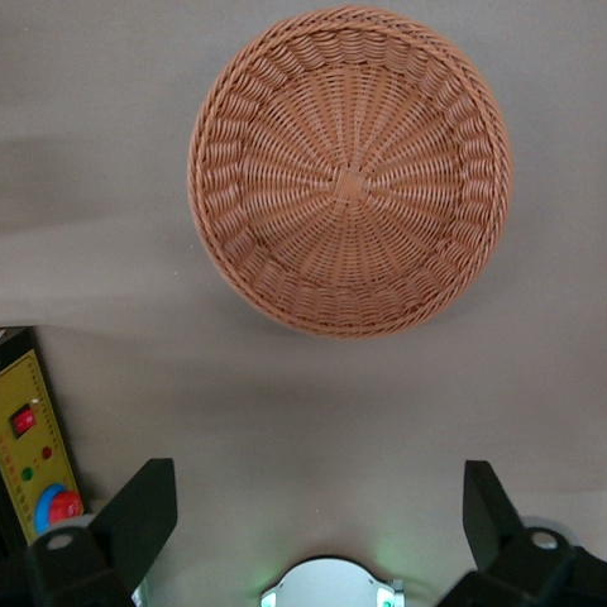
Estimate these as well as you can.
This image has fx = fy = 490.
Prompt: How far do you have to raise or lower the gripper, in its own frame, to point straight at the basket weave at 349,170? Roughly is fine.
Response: Go 0.13 m up.

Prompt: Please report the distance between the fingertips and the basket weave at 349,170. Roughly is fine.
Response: Close to 0.37 m.

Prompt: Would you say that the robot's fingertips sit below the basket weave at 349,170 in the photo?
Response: Yes.

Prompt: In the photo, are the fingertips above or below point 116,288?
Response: In the photo, the fingertips are below point 116,288.

